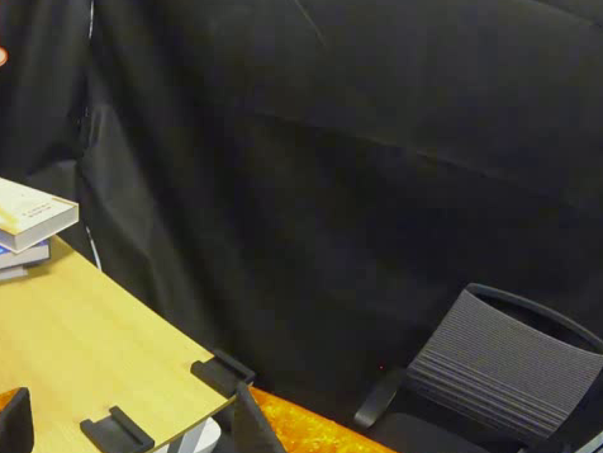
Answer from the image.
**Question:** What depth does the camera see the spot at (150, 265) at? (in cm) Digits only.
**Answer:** 103.5

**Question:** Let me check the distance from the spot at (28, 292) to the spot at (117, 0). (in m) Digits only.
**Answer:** 0.819

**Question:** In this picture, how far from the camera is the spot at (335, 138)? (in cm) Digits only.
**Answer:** 71.9

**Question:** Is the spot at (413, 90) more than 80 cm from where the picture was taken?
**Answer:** no

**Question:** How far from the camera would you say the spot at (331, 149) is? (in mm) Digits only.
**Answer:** 729

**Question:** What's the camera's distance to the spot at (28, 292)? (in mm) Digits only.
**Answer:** 561

